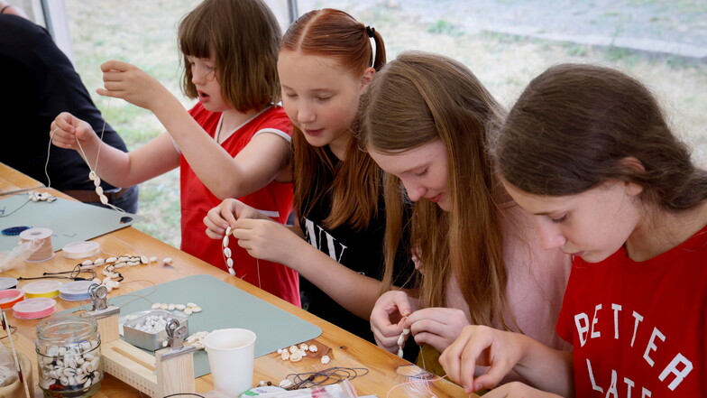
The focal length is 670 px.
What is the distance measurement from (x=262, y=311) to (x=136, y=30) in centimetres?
385

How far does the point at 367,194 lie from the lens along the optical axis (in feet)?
5.42

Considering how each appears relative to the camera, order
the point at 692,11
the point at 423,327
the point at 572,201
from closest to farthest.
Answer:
the point at 572,201 → the point at 423,327 → the point at 692,11

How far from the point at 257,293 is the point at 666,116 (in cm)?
89

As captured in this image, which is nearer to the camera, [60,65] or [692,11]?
[692,11]

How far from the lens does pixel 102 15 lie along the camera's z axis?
4734 mm

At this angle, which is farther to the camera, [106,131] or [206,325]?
[106,131]

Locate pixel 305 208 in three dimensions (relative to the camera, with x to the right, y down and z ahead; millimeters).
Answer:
(-131, 24, 1814)

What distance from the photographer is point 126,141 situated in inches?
185

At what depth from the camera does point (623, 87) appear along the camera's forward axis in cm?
90

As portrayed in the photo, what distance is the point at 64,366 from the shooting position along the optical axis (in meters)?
1.05

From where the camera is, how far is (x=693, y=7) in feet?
6.72

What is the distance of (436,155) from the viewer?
4.23 ft

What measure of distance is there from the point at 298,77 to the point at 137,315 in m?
0.64

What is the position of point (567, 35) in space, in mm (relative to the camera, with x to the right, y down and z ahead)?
(768, -585, 2402)

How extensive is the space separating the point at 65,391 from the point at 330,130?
0.82 m

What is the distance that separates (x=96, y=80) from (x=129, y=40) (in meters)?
0.48

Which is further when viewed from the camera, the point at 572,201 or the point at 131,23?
the point at 131,23

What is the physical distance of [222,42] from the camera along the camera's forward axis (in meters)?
1.88

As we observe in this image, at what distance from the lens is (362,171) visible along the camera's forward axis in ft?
5.40

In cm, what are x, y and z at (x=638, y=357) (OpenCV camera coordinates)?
(44, 25, 104)

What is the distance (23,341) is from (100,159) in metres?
1.05

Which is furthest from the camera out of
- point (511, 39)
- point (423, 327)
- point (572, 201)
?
point (511, 39)
